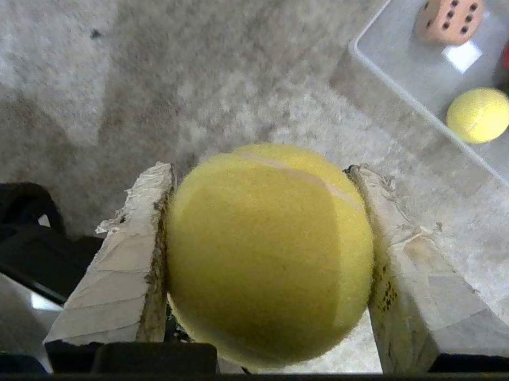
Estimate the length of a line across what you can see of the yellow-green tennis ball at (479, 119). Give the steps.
True span ≈ 6.3 cm
Opposite edges: (479, 88), (479, 143)
Apparent span = 143 - 88 = 55 px
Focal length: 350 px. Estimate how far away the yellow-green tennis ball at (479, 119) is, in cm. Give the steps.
Depth = focal length · true span / apparent span = 350 · 6.3 / 55 = 40.1 cm
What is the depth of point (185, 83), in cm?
45.4
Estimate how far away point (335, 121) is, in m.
0.460
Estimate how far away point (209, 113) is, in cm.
46.6
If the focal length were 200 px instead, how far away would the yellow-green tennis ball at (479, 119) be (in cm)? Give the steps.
Depth = focal length · true span / apparent span = 200 · 6.3 / 55 = 22.9 cm
